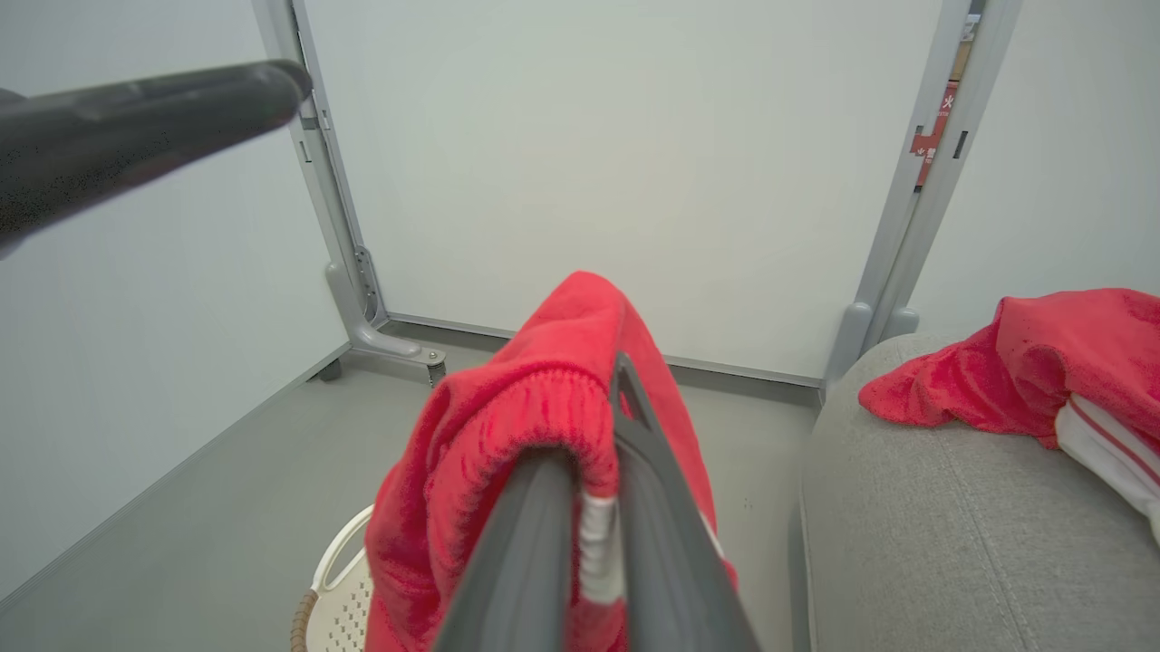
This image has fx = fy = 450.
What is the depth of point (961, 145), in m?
0.565
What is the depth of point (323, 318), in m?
0.843
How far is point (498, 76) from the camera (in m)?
0.700
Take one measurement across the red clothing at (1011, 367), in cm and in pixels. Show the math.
Physical size ≈ 9.6 cm
Edge pixels: (1009, 432), (1015, 298)
Size in pixels = sqrt((1015 - 1009)^2 + (432 - 298)^2) = 134 px
